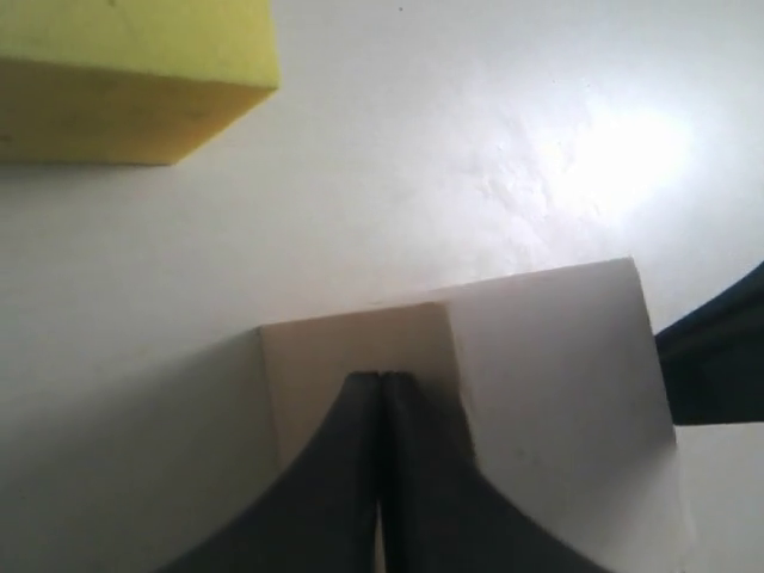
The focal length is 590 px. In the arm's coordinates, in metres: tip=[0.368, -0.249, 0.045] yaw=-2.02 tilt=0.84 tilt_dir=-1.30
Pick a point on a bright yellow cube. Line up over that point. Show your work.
Bright yellow cube: pixel (110, 80)
Where the gripper would land: (387, 416)
Offset right in the image ≈ -0.054 m
Offset up in the image ≈ 0.059 m
Image right, in the arm's axes = (cos(yaw), sin(yaw)) = (cos(-2.02), sin(-2.02)) = (-0.434, -0.901)
Image up, in the arm's axes = (-sin(yaw), cos(yaw)) = (0.901, -0.434)
Move = offset right × image right + offset up × image up = -0.054 × (-0.434, -0.901) + 0.059 × (0.901, -0.434) = (0.077, 0.023) m
Goal = tip + move = (0.368, -0.249) + (0.077, 0.023) = (0.445, -0.226) m
Length of the move = √(0.077² + 0.023²) = 0.080 m
Lined up before the move (within 0.02 m)? 0.080 ≥ 0.02, so no
